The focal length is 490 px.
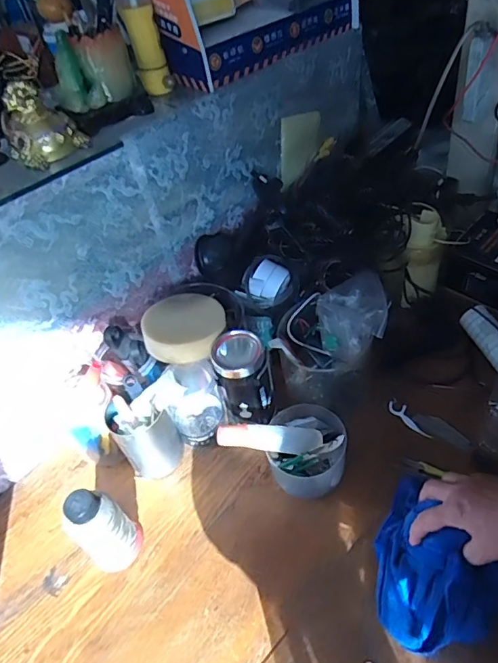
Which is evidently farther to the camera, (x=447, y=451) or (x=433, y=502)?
(x=447, y=451)

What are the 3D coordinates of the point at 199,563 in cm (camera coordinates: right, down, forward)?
(-5.0, 25.8, 57.5)

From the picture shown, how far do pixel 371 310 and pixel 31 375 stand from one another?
420 mm

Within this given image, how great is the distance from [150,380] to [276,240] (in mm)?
258

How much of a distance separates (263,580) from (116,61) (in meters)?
0.607

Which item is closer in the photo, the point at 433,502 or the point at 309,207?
the point at 433,502

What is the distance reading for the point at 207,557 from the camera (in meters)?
0.577

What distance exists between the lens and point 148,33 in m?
0.599

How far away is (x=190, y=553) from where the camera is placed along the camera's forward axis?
1.915 ft

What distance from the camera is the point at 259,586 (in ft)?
1.792

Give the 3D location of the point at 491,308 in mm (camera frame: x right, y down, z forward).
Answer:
(386, -38, 722)

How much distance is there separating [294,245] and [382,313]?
0.176 m

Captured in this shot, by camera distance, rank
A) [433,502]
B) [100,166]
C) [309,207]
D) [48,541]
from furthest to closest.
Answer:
1. [309,207]
2. [48,541]
3. [100,166]
4. [433,502]

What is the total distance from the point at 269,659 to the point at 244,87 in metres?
0.672

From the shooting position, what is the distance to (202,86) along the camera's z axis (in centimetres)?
62.6

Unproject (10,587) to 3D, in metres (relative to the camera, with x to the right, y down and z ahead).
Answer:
(-0.254, 0.277, 0.593)

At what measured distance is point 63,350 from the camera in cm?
63.8

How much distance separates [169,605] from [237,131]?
585 millimetres

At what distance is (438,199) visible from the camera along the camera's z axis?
74.3 cm

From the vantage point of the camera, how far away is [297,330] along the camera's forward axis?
66.6 centimetres

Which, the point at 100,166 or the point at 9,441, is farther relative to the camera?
the point at 9,441

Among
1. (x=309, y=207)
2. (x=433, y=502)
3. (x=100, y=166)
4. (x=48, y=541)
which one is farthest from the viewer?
(x=309, y=207)

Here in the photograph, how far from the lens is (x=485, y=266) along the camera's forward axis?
68.6 centimetres
